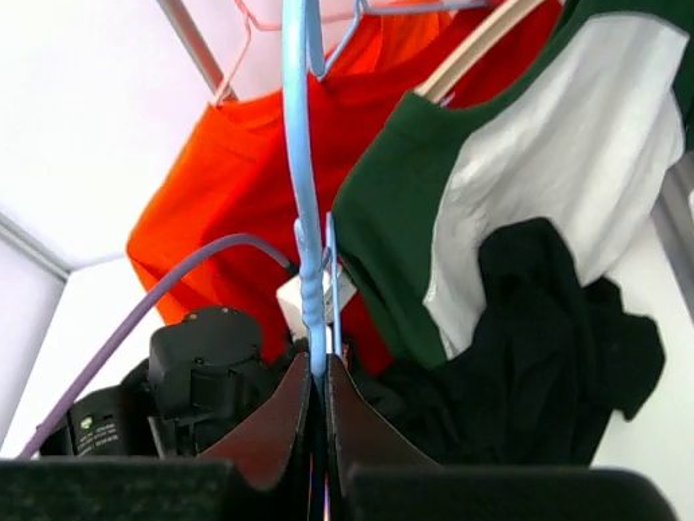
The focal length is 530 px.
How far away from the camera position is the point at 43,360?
1009 mm

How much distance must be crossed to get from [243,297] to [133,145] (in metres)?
0.543

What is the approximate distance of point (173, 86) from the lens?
0.779 m

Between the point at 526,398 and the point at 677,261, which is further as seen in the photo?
the point at 677,261

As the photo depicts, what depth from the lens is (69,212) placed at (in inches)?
39.13

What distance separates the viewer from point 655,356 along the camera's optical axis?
58.7 cm

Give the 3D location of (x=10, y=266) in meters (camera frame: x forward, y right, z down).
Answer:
(1.024, -0.679, 0.012)

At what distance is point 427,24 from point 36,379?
3.136 feet

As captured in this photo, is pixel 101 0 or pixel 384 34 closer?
pixel 384 34

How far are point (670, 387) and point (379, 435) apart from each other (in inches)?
24.49

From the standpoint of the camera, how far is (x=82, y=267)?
3.710 ft

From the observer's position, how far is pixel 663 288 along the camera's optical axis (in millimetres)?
651

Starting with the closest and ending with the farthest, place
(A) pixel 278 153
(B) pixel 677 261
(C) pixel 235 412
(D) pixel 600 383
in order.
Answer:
1. (C) pixel 235 412
2. (A) pixel 278 153
3. (D) pixel 600 383
4. (B) pixel 677 261

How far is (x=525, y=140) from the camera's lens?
397 millimetres

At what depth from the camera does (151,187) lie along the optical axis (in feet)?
3.088

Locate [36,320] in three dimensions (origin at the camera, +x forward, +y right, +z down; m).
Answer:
(1.057, -0.646, 0.124)

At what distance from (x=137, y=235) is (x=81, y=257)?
72.4 centimetres
